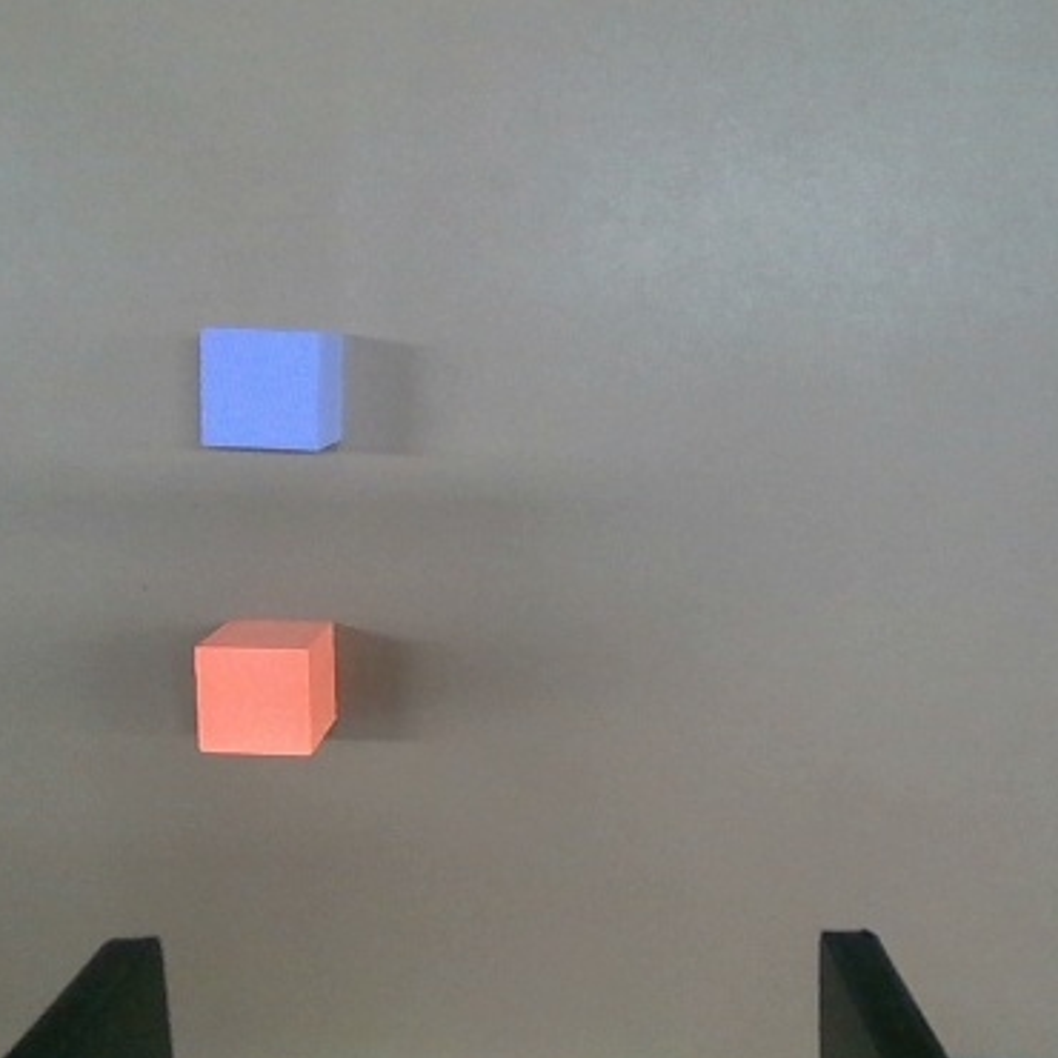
width of the orange cube at (264,687)?
Answer:
About 8 centimeters
Straight-line distance, the orange cube at (264,687) to the purple cube at (270,390)?
Answer:
About 16 centimeters
Estimate the distance from the camera to the orange cube at (264,687).
Answer:
About 59 centimeters
